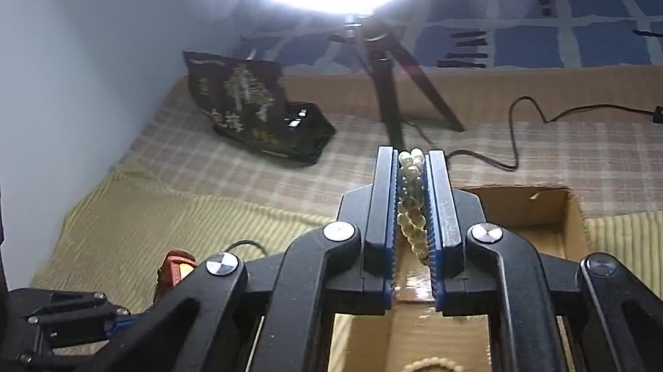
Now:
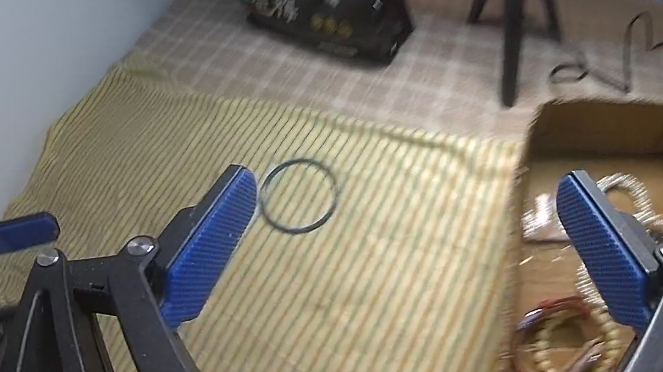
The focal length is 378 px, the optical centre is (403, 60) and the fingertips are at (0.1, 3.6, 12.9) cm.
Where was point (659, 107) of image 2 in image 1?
[510, 189]
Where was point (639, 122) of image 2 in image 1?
[501, 201]
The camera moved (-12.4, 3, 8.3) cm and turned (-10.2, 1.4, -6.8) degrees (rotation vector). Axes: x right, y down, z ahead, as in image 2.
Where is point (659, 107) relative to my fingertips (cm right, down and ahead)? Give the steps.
In image 1: (510, 189)
Lens distortion: too large to triangulate
Depth by eye ≈ 24.2 cm
Right of the camera ≈ 19.9 cm
Down from the camera ≈ 3.7 cm
Offset = (right, down, depth) - fingertips = (19.9, 3.7, 24.2) - (0.1, 3.6, 12.9) = (19.8, 0.1, 11.3) cm
Is that point where the fingertips would close? no
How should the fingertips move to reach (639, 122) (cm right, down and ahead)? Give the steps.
In image 1: (501, 201)
Lens distortion: too large to triangulate
Depth by eye ≈ 25.4 cm
Right of the camera ≈ 18.7 cm
Down from the camera ≈ 4.9 cm
Offset = (right, down, depth) - fingertips = (18.7, 4.9, 25.4) - (0.1, 3.6, 12.9) = (18.6, 1.3, 12.5) cm
Is that point where the fingertips would close? no
